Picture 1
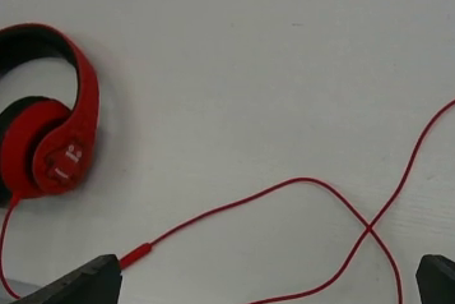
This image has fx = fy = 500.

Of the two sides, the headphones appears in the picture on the left.
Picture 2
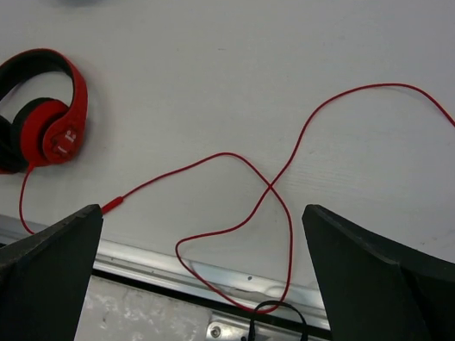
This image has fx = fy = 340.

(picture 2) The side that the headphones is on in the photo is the left.
